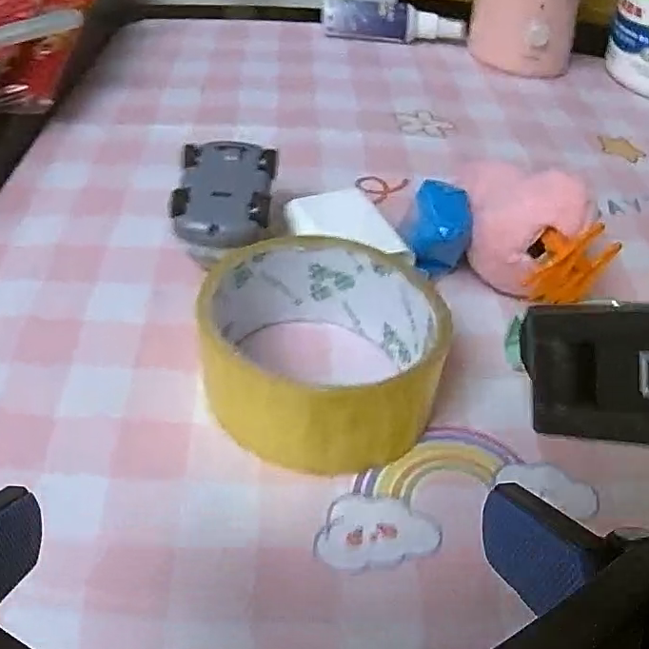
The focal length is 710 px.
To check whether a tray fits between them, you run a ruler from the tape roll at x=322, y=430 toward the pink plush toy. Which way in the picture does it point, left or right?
right
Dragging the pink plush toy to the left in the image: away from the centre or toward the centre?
toward the centre
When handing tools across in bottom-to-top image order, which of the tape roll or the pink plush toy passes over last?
the pink plush toy
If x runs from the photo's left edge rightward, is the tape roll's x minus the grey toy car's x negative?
no
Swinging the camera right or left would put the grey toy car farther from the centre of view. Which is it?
right
